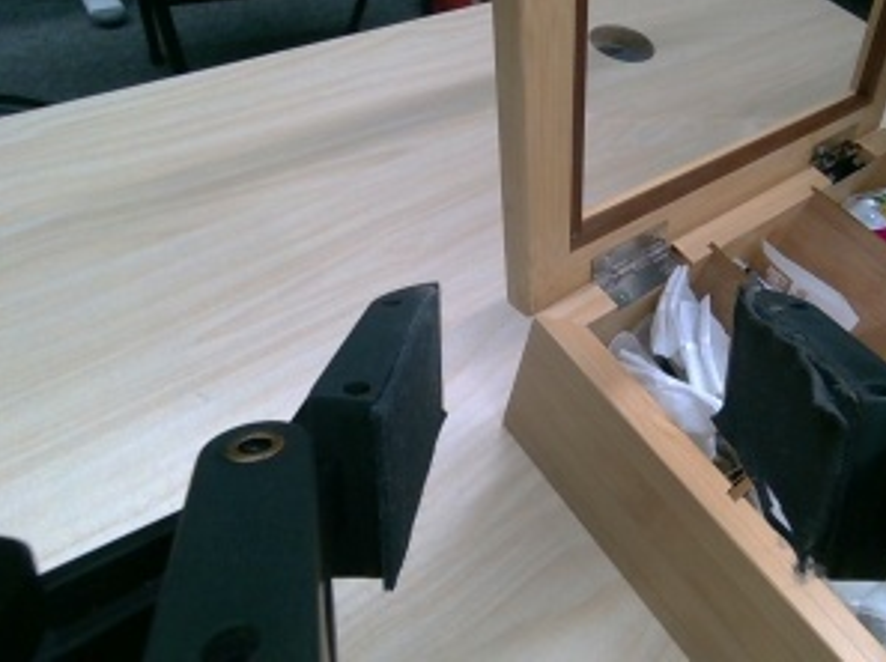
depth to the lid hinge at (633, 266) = 23 centimeters
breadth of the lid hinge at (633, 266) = 2 centimeters
